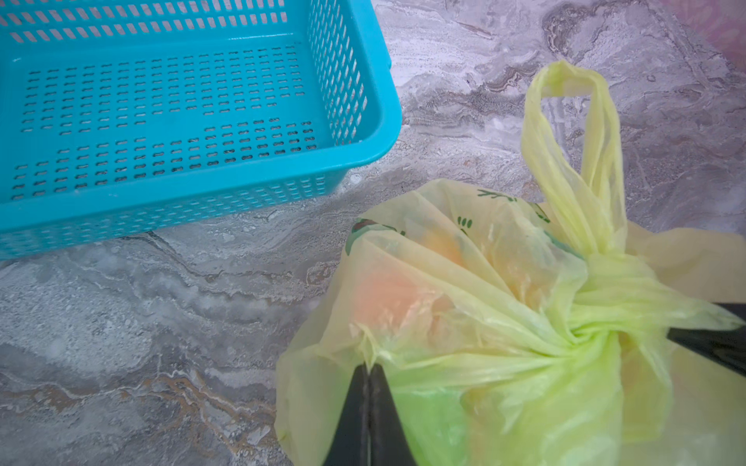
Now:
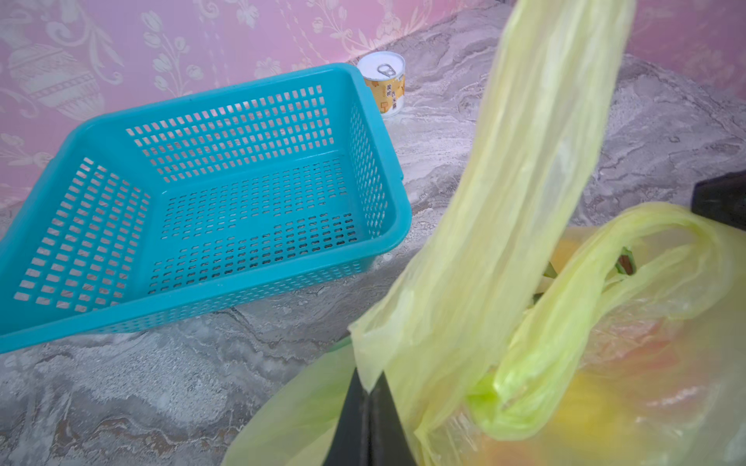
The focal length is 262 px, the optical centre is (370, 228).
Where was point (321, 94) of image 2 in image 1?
out of view
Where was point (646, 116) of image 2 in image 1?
[631, 49]
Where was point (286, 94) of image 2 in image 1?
out of view
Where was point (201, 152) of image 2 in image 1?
[75, 0]
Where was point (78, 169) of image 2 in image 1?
out of view
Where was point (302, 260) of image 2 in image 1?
[248, 166]
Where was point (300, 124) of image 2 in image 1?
out of view
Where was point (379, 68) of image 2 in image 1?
out of view
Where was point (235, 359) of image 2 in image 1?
[160, 295]
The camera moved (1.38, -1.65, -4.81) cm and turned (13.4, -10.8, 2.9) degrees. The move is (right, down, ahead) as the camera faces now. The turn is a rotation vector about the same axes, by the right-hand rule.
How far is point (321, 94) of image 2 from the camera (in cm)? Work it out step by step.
Match in image 1: out of view, so can't triangulate
Estimated depth ≈ 34.7 cm
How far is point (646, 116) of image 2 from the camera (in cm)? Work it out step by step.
Match in image 1: (631, 49)
Lens distortion: small, but non-square pixels can throw off triangulation
Estimated depth ≈ 38.5 cm
